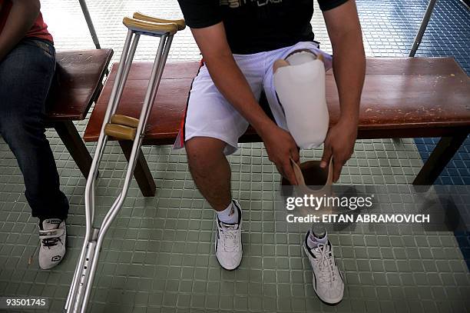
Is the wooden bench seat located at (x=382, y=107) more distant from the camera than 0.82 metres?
yes
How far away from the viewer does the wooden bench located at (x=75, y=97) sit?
1.74 metres
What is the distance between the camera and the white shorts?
1.49 metres
